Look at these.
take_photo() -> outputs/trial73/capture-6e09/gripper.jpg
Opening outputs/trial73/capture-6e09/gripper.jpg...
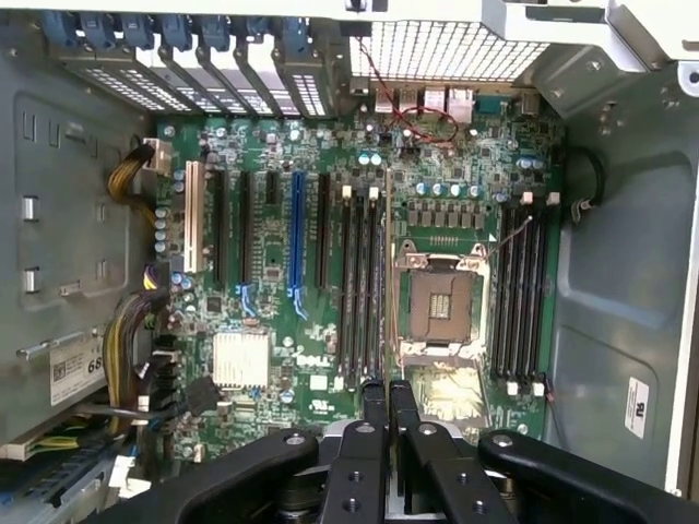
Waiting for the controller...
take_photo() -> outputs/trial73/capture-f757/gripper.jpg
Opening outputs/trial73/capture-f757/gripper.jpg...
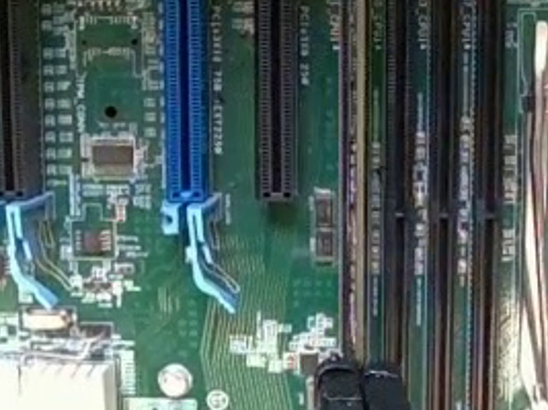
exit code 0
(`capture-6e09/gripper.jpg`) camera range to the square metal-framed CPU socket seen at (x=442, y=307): 0.344 m
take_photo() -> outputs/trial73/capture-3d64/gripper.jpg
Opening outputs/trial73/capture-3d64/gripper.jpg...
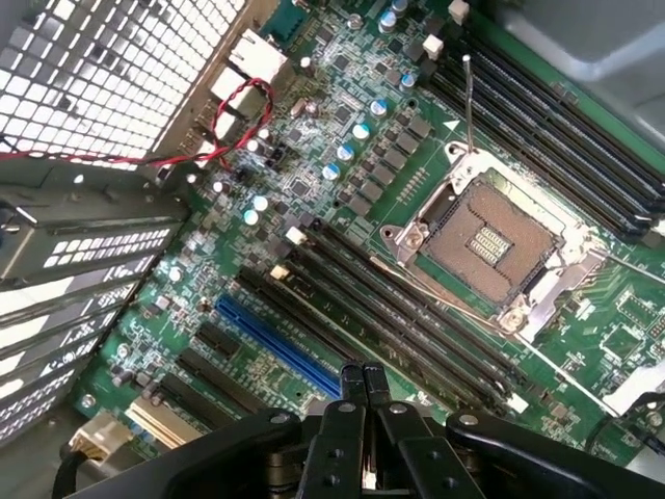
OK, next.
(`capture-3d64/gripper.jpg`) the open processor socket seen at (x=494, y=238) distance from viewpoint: 0.220 m
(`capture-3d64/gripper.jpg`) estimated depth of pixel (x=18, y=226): 0.124 m
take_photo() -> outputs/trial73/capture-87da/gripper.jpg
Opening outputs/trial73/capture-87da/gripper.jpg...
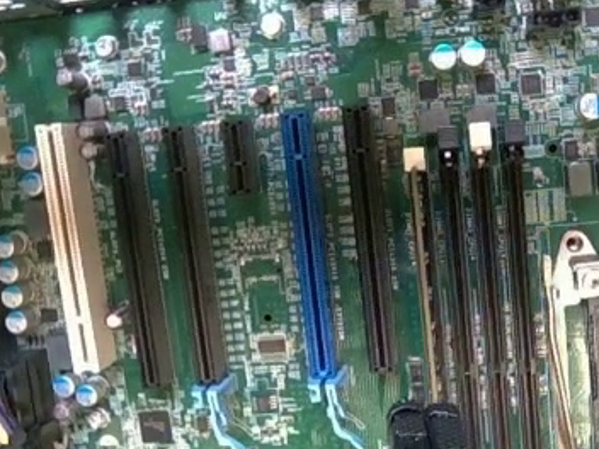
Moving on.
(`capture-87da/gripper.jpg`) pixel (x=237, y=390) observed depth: 0.244 m
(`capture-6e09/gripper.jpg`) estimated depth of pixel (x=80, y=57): 0.230 m
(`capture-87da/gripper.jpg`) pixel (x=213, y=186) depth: 0.238 m
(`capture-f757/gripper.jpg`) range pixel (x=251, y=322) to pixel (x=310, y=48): 0.067 m
